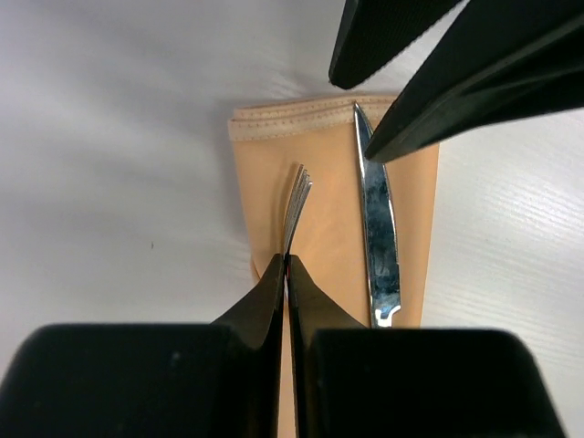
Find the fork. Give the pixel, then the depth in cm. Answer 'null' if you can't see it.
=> (297, 195), 16 cm
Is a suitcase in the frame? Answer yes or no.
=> No.
